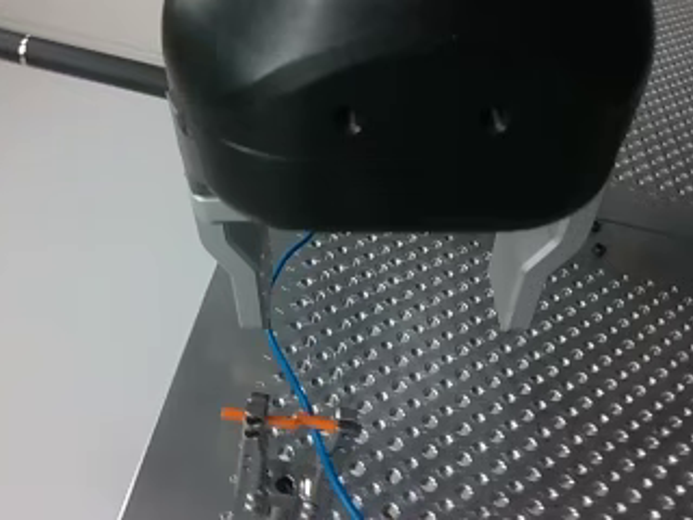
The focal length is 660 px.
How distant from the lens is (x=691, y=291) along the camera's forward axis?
523mm

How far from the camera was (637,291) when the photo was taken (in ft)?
1.689

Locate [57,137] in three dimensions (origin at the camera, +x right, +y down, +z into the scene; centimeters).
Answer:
(-24.3, -10.3, 55.6)

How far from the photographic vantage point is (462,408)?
40.0 centimetres

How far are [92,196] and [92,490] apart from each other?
0.252 m

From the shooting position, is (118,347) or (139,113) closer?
(118,347)

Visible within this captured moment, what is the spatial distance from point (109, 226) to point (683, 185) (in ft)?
1.699

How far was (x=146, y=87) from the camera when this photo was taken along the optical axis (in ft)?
2.120

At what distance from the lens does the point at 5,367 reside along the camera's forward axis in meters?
0.380

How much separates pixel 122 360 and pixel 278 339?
9.5 cm

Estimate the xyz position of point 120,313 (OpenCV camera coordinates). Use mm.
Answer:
(-147, 35, 425)

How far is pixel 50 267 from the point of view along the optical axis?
0.445m

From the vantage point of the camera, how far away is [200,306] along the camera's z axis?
440mm

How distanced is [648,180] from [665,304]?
16.7 cm

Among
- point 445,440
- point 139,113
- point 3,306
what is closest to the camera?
point 445,440

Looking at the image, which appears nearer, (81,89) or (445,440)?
(445,440)

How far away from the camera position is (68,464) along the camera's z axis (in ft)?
1.124

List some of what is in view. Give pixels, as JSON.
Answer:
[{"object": "cable", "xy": [289, 367]}, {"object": "orange-marked clip", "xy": [289, 421]}]
